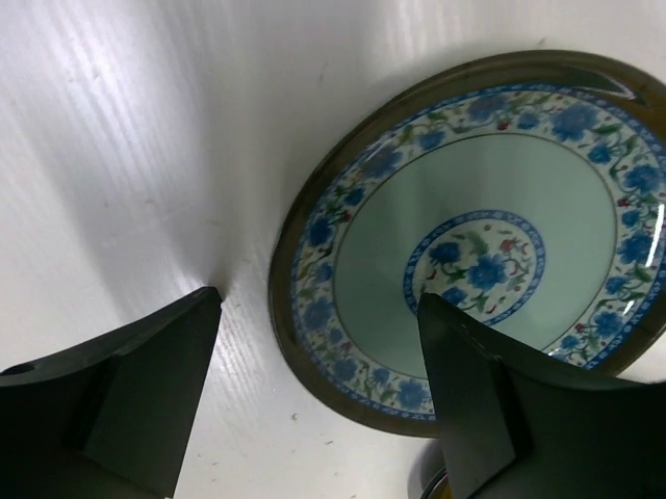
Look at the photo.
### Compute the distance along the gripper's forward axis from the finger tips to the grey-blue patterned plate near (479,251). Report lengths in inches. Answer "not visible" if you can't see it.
roughly 0.5 in

